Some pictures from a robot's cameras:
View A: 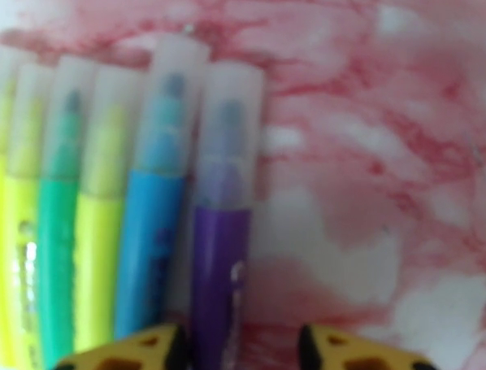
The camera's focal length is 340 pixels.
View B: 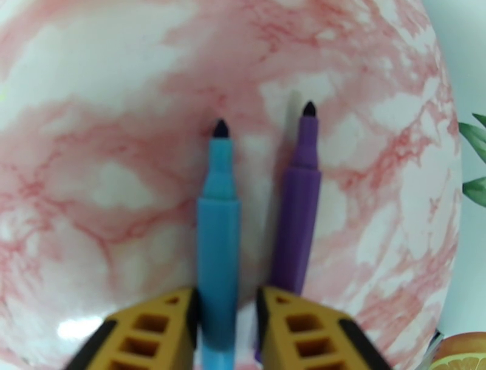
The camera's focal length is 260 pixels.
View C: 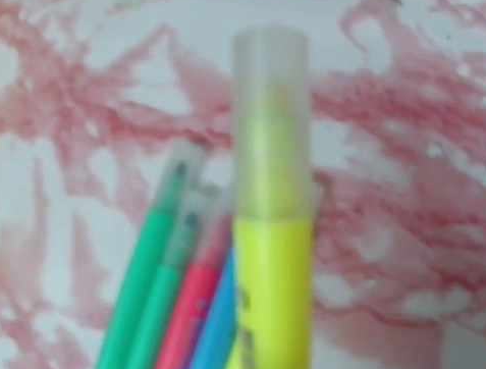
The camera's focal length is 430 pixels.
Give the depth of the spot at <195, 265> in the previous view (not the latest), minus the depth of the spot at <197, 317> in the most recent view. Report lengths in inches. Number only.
-3.3

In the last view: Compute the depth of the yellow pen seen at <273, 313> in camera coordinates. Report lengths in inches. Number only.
3.0

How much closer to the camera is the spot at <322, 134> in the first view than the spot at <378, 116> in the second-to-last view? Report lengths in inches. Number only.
0.8

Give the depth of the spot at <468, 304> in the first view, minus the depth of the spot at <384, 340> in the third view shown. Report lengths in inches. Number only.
-2.7

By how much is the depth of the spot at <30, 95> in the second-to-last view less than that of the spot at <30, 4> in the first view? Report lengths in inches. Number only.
1.0

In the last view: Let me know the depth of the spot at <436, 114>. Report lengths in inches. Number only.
7.0

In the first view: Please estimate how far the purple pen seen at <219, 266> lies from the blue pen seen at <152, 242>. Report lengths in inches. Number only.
0.8

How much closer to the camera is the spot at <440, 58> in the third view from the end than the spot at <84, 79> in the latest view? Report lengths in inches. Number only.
6.6

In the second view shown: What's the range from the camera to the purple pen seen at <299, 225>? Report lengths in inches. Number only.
3.5

